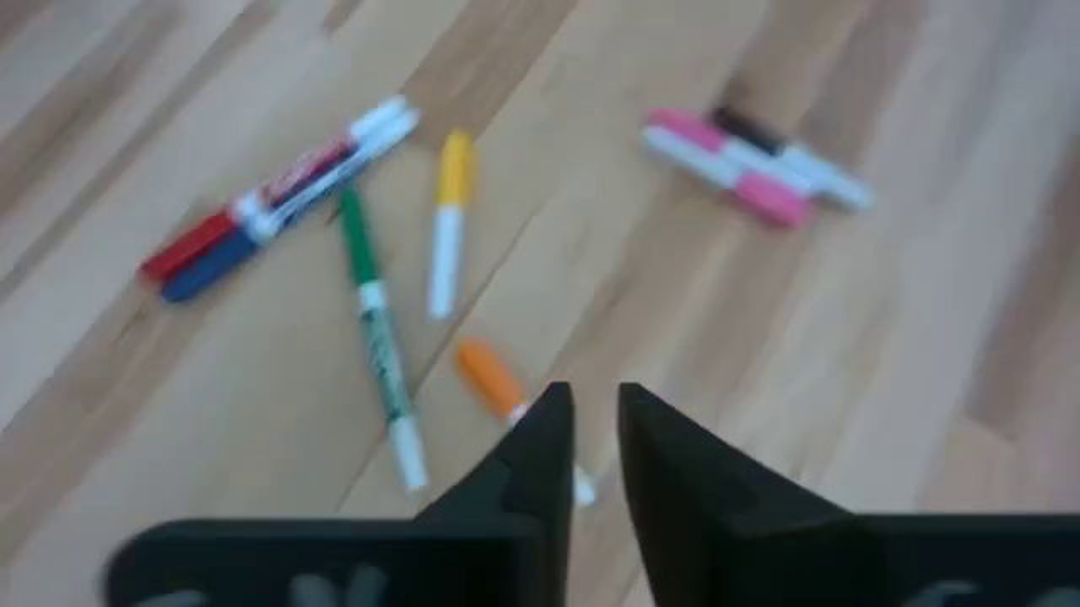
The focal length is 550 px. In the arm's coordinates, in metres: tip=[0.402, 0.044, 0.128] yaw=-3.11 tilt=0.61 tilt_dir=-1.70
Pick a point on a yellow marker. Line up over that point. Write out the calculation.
Yellow marker: at (456, 171)
Spot straight below the gripper: (530, 420)
Error right in the image ≈ -0.036 m
Error up in the image ≈ 0.111 m
Image right, in the arm's axes = (cos(yaw), sin(yaw)) = (cos(-3.11), sin(-3.11)) = (-1.000, -0.032)
Image up, in the arm's axes = (-sin(yaw), cos(yaw)) = (0.032, -1.000)
Move = error right * image right + error up * image up = -0.036 * (-1.000, -0.032) + 0.111 * (0.032, -1.000) = (0.040, -0.110) m
Goal = tip + move = (0.402, 0.044) + (0.040, -0.110) = (0.442, -0.066) m
Distance to move = sqrt(0.040^2 + (-0.110)^2) = 0.117 m
Lined up to begin with (within 0.02 m)? 0.117 >= 0.02, so no
